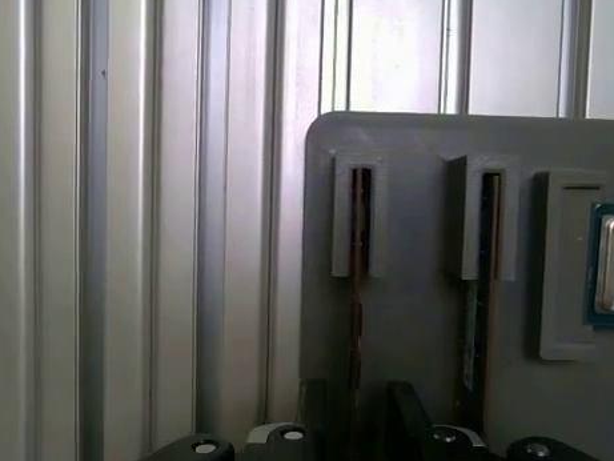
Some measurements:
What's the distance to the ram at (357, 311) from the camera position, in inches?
6.4 inches.
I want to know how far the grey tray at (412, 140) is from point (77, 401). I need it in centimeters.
14.1 centimeters.
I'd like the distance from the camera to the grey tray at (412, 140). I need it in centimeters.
16.5 centimeters.
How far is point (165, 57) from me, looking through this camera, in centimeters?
17.3 centimeters.
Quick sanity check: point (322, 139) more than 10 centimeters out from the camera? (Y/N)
Y.
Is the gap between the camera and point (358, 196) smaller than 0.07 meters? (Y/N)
N.
